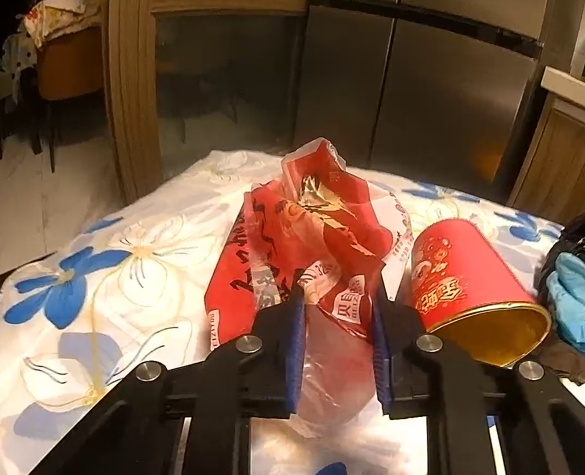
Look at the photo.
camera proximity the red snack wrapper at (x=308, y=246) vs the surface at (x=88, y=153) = red snack wrapper at (x=308, y=246)
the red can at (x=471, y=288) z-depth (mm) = 142
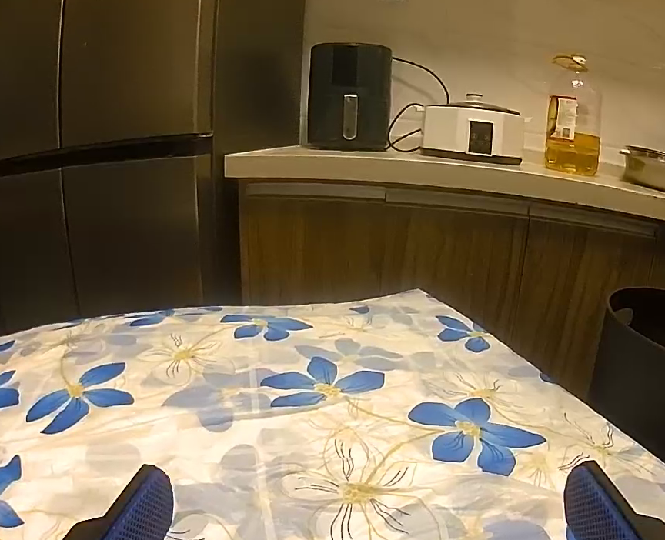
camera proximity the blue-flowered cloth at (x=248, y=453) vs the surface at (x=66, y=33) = blue-flowered cloth at (x=248, y=453)
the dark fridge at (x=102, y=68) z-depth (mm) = 849
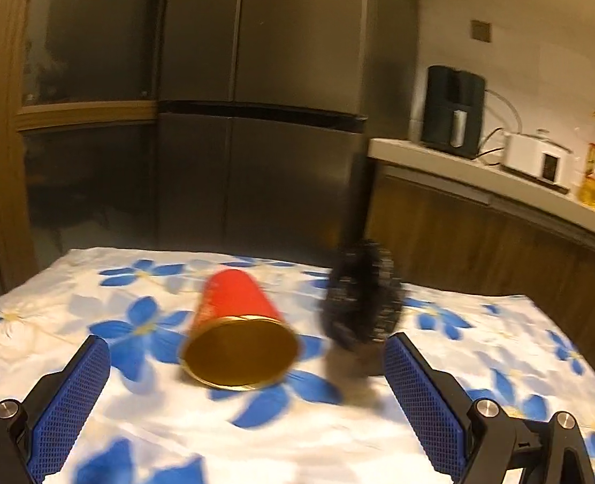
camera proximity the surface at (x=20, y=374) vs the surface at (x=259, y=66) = surface at (x=20, y=374)
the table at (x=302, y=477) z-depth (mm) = 154
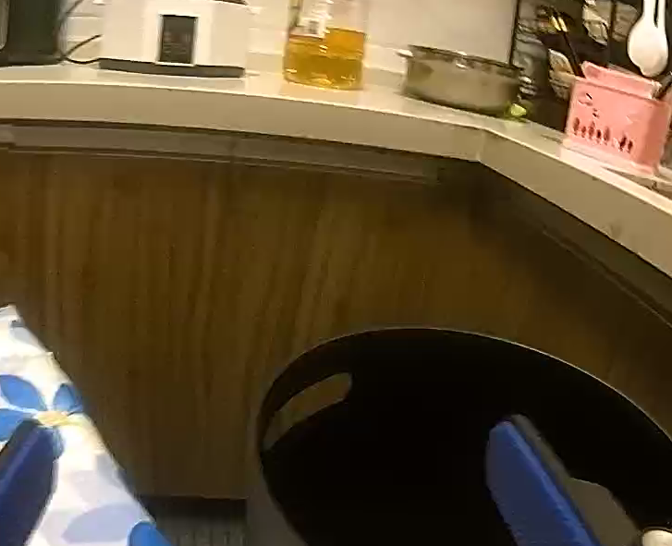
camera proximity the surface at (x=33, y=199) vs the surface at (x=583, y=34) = surface at (x=33, y=199)
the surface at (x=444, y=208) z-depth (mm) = 816
